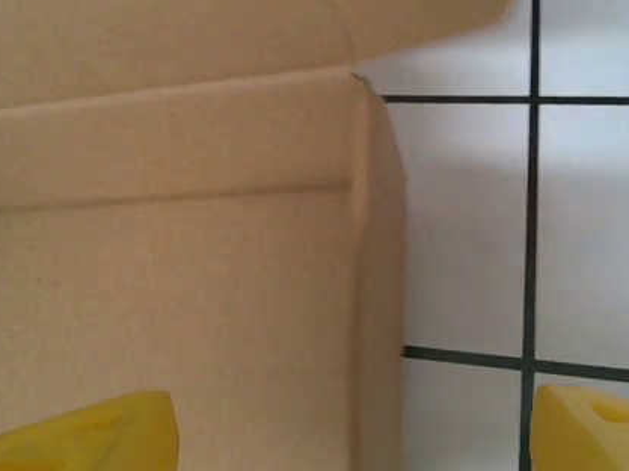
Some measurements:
Tell me the distance from the viewpoint to the box at (130, 174). -> 225 millimeters
Please say whether the box at (130, 174) lies to the right of the robot's hand. -> nope
